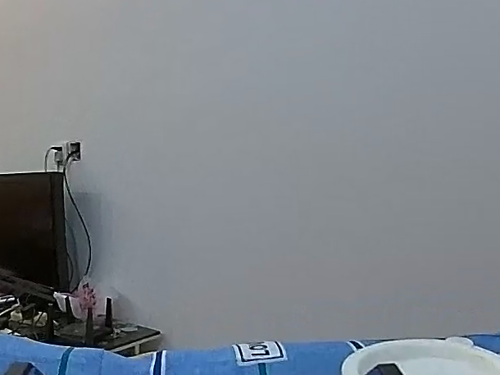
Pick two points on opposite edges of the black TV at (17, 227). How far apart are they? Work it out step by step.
True size ≈ 43.6 cm
Edges: (13, 173), (21, 279)
Apparent size = √((21 - 13)² + (279 - 173)²) = 106 px
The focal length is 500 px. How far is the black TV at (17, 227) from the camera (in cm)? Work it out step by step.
Distance from the camera = focal length · true size / apparent size = 500 · 43.6 / 106 = 205.7 cm
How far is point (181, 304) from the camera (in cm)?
162.7
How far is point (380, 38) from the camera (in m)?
1.123
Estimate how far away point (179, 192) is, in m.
1.588
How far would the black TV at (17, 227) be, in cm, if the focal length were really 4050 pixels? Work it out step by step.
Distance from the camera = focal length · true size / apparent size = 4050 · 43.6 / 106 = 1665.8 cm
